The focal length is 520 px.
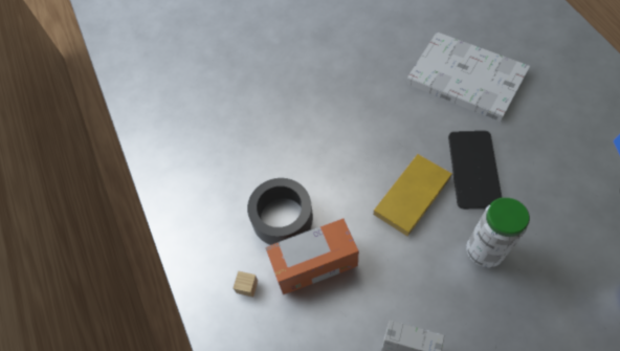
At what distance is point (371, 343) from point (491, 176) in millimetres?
355

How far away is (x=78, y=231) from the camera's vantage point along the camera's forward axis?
48.60 inches

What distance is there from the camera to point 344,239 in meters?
0.798

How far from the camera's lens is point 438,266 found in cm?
83.9

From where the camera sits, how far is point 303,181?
0.931 meters

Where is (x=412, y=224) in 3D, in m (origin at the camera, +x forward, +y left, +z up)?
(0.856, -0.167, -0.082)

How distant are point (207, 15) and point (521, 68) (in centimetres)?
65.7

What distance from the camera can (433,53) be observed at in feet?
3.374

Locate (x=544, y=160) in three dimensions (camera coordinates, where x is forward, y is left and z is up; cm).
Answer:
(92.1, -40.8, 2.5)

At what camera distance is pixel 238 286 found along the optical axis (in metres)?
0.812

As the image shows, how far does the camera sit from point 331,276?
0.839 m

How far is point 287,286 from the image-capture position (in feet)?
2.634

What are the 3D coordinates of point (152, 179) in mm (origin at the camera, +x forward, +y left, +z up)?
(953, 293, -8)

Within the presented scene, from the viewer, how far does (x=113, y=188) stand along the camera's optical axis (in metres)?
1.727
